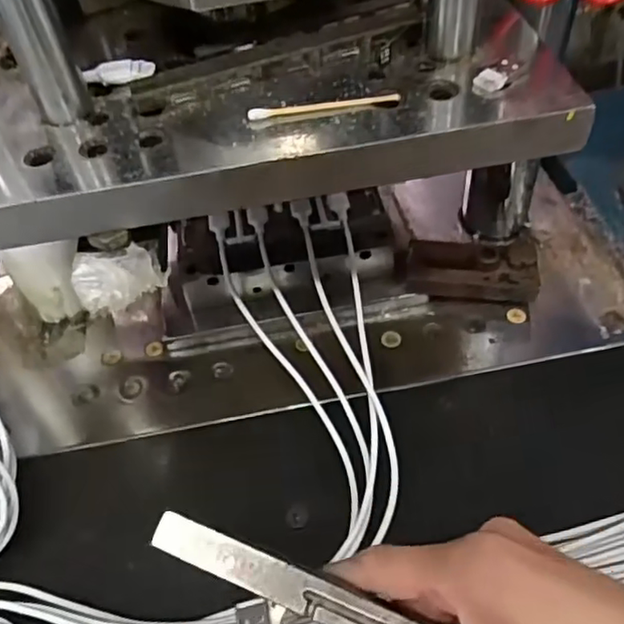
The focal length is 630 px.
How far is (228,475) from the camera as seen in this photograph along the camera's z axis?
369 mm

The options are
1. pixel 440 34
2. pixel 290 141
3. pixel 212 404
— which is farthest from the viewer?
pixel 212 404

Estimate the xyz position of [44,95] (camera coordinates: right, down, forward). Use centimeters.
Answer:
(-12.3, -10.0, 28.9)

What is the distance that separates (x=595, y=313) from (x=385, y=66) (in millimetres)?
239

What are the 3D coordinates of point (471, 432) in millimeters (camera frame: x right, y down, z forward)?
(96, 72, 378)

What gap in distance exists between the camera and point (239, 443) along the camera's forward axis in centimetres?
37.4

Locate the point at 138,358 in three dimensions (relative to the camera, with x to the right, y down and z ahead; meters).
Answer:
(-0.123, 0.033, 0.445)

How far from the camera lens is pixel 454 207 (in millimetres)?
513

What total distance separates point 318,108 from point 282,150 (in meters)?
0.035

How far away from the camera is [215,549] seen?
0.252 metres

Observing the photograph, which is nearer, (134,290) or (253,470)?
(134,290)

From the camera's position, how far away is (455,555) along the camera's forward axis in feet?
0.763

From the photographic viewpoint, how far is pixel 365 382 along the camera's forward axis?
369mm

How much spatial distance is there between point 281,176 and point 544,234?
29.3 centimetres

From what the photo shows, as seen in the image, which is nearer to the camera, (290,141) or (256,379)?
(290,141)

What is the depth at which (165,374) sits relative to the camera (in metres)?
0.435

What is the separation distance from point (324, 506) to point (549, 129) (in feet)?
0.754

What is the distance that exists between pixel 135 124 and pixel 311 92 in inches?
3.32

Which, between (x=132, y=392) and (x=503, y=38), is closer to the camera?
(x=503, y=38)

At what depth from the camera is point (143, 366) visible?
44.0 cm

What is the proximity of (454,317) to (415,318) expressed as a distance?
28 mm

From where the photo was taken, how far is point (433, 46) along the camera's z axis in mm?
306

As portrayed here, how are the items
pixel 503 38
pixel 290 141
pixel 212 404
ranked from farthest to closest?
1. pixel 212 404
2. pixel 503 38
3. pixel 290 141
